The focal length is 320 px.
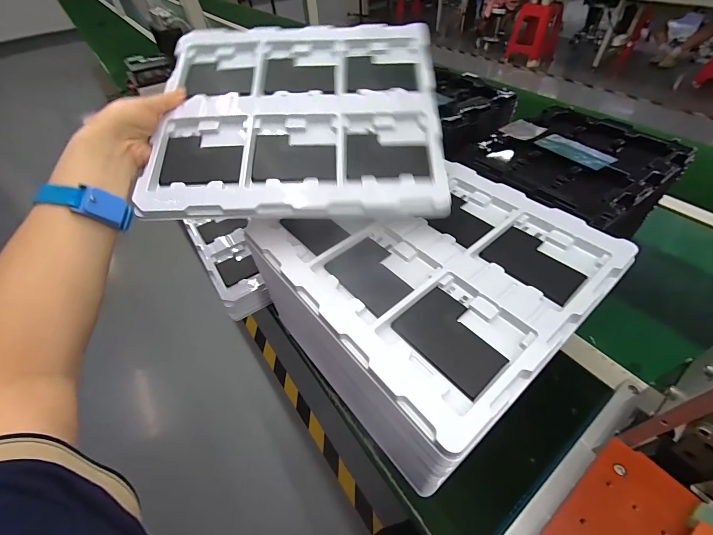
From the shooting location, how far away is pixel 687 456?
10.08 inches

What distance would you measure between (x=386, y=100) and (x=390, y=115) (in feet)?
0.07

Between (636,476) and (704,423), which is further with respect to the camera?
(636,476)

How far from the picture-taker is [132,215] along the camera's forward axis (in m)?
0.32

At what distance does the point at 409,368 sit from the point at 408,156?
0.23 meters

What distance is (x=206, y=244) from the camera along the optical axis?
23.37 inches

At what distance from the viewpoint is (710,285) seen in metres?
0.51

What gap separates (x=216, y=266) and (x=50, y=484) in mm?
395

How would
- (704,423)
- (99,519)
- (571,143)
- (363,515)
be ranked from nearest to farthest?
(99,519)
(704,423)
(571,143)
(363,515)

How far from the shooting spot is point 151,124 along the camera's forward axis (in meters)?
0.35

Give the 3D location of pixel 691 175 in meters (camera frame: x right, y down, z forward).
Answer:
(0.759, -0.207, 0.725)

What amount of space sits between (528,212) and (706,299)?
1.322ft

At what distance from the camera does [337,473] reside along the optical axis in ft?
3.28

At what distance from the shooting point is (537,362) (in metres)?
0.25

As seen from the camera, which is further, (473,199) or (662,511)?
(473,199)

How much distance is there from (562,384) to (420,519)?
0.25 metres

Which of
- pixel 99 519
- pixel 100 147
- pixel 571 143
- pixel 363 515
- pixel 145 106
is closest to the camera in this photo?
pixel 99 519

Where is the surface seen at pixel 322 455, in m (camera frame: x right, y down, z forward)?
(-0.111, 0.615, 1.051)

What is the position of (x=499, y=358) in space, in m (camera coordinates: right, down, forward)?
(0.117, 0.074, 0.261)

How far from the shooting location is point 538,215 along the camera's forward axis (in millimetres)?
356

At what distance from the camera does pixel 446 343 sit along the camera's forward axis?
27.3 centimetres

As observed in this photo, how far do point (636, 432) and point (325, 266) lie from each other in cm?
31.0
